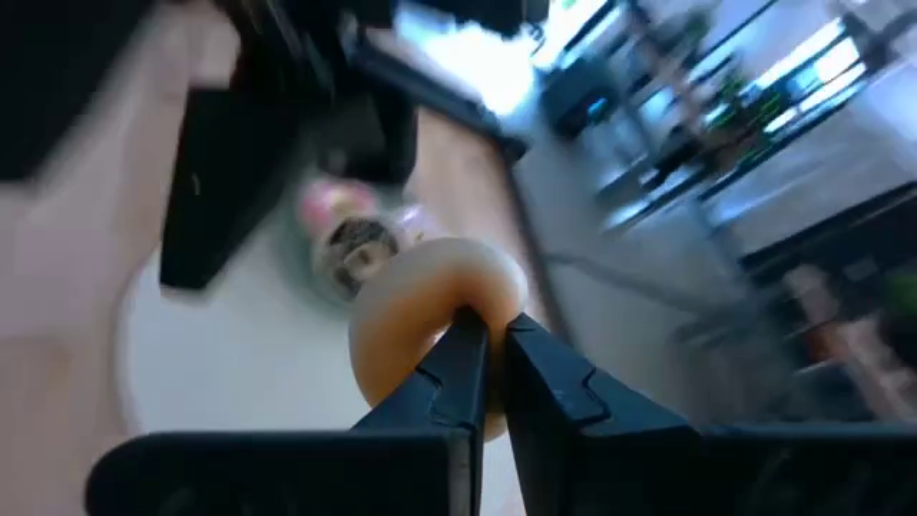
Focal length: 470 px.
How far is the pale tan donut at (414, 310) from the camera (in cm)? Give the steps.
Physical size ~ 4.0 cm
Edge pixels: (350, 332), (525, 301)
Apparent size = sqrt((525 - 350)**2 + (332 - 301)**2) = 178 px
Depth = focal length * physical size / apparent size = 470 * 4.0 / 178 = 10.6 cm
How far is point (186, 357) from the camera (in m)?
0.308
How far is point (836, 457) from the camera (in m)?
0.034
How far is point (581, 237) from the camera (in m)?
3.105
